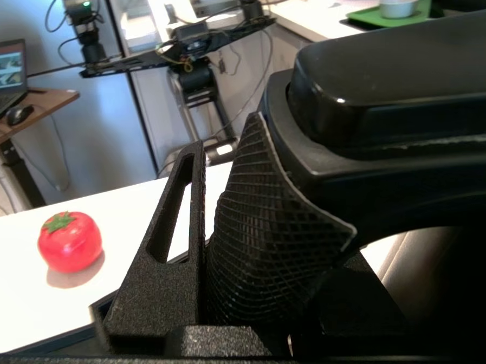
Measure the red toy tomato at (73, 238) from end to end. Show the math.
Actual span ≈ 7.0 cm
Edge pixels: (42, 255), (97, 227)
Span in the image = √((97 − 42)² + (255 − 227)²) = 62 px
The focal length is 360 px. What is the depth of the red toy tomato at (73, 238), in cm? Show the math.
Distance = focal length × actual span / span in the image = 360 × 7.0 / 62 = 40.6 cm
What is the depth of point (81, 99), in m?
1.56
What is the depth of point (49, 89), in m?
1.25
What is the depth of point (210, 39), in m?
1.22
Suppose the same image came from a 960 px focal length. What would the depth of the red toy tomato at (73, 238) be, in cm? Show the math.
Distance = focal length × actual span / span in the image = 960 × 7.0 / 62 = 108.4 cm
